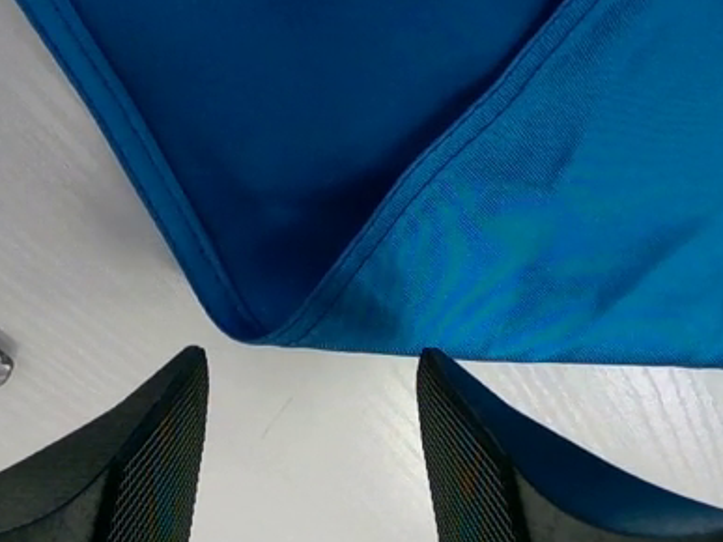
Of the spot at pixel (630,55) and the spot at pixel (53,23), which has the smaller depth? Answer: spot at pixel (53,23)
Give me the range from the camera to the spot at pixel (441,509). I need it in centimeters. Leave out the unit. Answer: 12.3
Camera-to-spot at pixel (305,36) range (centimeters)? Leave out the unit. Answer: 13.3
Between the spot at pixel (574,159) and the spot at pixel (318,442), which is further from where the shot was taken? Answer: spot at pixel (318,442)
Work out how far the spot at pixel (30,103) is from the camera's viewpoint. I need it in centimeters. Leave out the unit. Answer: 13.2
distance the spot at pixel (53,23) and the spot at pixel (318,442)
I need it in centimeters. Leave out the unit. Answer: 12.1
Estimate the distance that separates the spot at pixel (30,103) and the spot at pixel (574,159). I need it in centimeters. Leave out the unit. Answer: 10.9
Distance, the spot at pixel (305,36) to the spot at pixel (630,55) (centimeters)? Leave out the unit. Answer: 6.4
